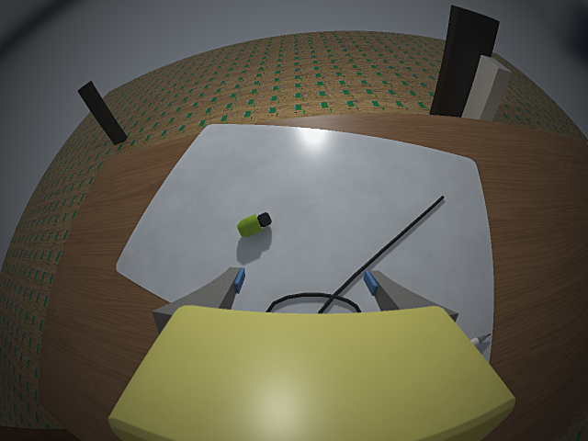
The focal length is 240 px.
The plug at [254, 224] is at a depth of 26 centimeters.
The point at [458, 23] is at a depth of 87 centimeters.
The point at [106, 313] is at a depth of 24 centimeters.
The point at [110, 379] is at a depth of 19 centimeters.
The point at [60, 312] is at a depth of 24 centimeters.
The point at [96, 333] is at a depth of 22 centimeters.
